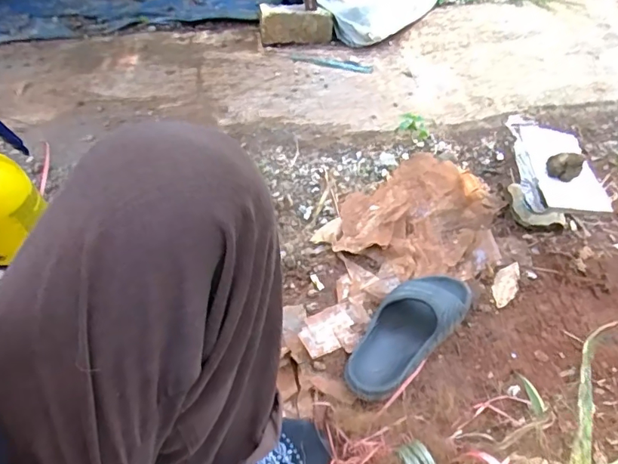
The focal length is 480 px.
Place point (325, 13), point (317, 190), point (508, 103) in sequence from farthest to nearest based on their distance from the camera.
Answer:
point (325, 13) > point (508, 103) > point (317, 190)

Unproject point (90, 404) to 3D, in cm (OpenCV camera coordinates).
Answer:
(-13.5, 10.7, 30.4)

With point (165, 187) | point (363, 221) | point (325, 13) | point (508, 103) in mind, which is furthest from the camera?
point (325, 13)

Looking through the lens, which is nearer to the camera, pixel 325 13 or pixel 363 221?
pixel 363 221

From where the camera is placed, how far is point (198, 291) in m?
0.285

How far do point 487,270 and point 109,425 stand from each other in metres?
0.745

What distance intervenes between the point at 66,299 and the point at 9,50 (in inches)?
53.18

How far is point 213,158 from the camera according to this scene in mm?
276

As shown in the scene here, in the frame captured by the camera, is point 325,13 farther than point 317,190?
Yes

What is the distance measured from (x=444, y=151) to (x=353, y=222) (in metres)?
0.360

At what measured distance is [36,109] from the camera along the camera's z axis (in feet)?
3.975

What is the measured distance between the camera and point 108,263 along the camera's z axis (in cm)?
26.7

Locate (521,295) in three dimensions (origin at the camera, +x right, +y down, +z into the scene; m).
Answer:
(0.396, 0.117, 0.874)

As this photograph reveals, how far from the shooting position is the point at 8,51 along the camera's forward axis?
4.316 feet

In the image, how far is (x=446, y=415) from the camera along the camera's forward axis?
0.673m

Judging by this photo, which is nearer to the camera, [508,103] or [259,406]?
[259,406]

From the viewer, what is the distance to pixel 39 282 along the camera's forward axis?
279mm

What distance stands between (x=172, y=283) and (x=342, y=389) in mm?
512

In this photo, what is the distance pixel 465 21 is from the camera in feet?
5.253

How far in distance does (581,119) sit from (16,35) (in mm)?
1616

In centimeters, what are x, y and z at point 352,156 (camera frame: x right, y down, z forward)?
(10.2, -17.9, 112.5)

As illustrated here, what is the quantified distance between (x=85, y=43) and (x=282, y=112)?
62.2cm

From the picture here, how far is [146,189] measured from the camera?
0.263 metres
